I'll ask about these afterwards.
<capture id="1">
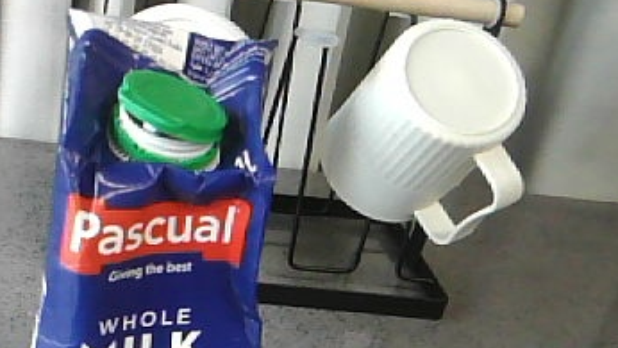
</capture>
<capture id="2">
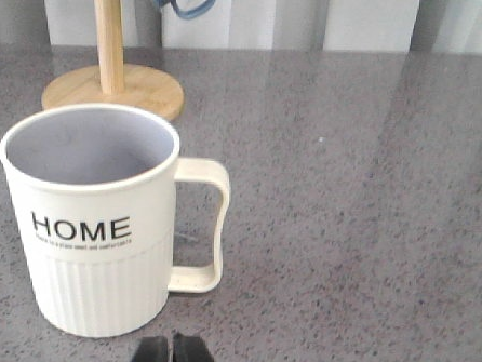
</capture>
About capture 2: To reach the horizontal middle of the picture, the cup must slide right.
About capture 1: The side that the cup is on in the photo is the right.
